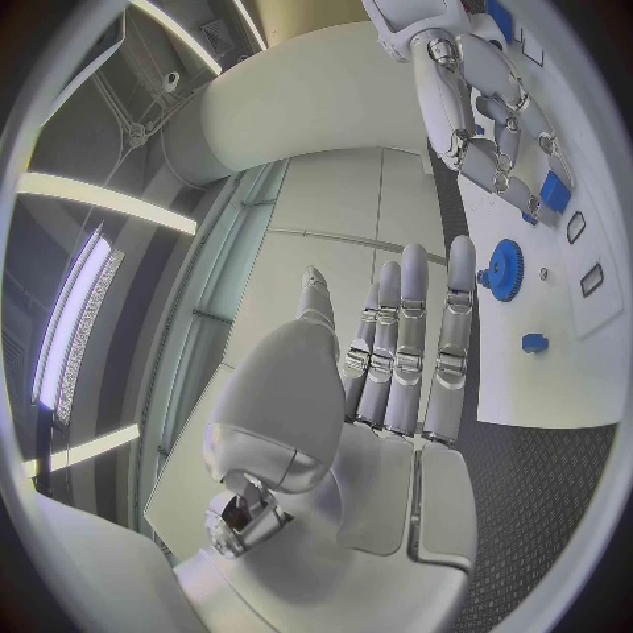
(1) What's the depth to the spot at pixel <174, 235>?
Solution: Its depth is about 164.3 centimetres.
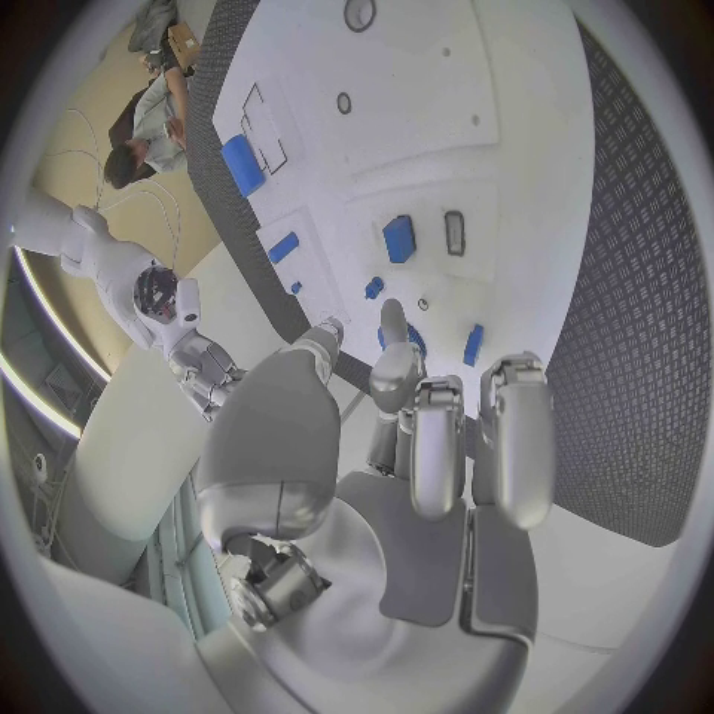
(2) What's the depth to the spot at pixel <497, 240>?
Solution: Its depth is about 9.6 centimetres.
